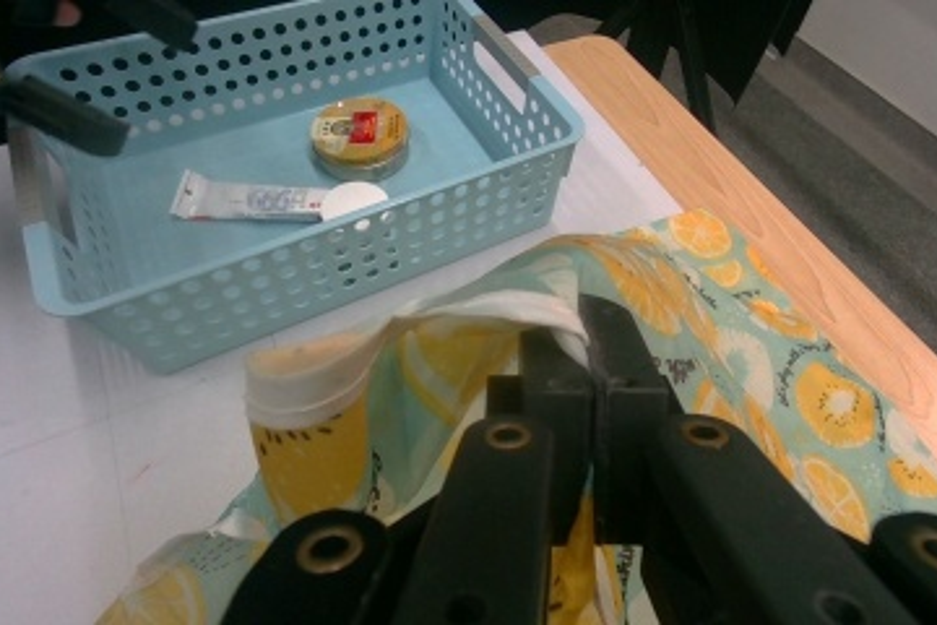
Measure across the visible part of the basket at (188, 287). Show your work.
Real span ~ 29.3 cm
Edge pixels: (24, 229), (575, 117)
Span in the image = sqrt((575 - 24)**2 + (229 - 117)**2) = 562 px
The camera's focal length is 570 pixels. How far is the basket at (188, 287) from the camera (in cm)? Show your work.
Distance from the camera = focal length * real span / span in the image = 570 * 29.3 / 562 = 29.7 cm
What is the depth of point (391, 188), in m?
0.41
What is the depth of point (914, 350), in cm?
39.5
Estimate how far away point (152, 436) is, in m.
0.30
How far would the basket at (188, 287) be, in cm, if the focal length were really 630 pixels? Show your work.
Distance from the camera = focal length * real span / span in the image = 630 * 29.3 / 562 = 32.8 cm
